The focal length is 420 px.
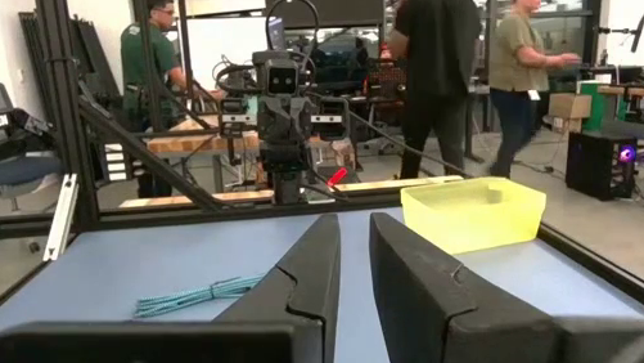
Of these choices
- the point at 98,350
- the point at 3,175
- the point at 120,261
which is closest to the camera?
the point at 98,350

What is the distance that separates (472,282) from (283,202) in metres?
0.704

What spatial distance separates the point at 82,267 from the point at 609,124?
3763 millimetres

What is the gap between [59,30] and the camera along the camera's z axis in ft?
2.097

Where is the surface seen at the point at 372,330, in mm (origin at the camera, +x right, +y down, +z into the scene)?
(50, 147, 422)

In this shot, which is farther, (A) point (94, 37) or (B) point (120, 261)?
(A) point (94, 37)

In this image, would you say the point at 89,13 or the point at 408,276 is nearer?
the point at 408,276

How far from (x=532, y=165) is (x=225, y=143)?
10.925 feet

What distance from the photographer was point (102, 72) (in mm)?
3207

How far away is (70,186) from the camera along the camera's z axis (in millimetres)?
682

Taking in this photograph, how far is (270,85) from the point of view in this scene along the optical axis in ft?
1.970

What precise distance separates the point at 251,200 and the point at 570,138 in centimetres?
321.9

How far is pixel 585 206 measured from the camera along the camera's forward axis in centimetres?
292.2

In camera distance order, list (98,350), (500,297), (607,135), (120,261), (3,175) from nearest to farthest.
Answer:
1. (98,350)
2. (500,297)
3. (120,261)
4. (3,175)
5. (607,135)

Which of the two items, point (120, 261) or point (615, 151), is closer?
point (120, 261)

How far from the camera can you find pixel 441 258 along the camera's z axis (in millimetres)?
80

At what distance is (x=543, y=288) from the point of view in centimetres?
48.1

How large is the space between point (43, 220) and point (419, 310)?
84.2cm

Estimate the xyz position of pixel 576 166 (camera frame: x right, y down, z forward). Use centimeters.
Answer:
(196.5, -11.6, 320.6)

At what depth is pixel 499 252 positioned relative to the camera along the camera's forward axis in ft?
1.869

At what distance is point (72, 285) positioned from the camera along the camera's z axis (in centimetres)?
53.9

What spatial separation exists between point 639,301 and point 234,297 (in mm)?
444

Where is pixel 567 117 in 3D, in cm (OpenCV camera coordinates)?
(281.4, -73.1, 473.7)
